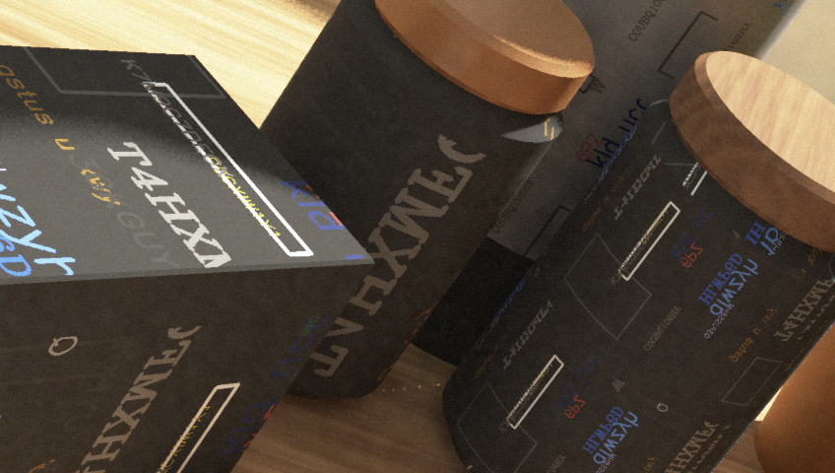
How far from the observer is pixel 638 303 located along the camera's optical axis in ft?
1.866

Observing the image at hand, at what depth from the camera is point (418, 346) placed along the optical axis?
2.120 feet

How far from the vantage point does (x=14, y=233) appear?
44.5cm

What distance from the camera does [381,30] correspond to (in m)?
0.550

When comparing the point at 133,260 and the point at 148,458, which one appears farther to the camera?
the point at 148,458

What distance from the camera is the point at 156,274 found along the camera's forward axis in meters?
0.462

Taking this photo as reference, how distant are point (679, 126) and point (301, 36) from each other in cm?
22.9

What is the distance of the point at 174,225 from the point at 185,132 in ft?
0.132

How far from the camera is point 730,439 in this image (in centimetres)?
59.4

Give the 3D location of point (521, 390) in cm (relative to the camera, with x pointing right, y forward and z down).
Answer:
(2.6, 59.0, 3.9)

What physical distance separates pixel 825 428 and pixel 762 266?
14.1 cm

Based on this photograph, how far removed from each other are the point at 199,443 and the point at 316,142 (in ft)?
0.265

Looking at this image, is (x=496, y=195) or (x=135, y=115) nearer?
(x=135, y=115)

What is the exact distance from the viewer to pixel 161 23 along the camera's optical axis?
719mm

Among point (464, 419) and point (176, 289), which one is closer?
point (176, 289)

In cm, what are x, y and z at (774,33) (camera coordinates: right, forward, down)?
(9.4, 61.4, -5.3)

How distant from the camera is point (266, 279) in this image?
491 mm

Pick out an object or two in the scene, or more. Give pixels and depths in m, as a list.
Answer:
- jar [419, 151]: 0.549 m
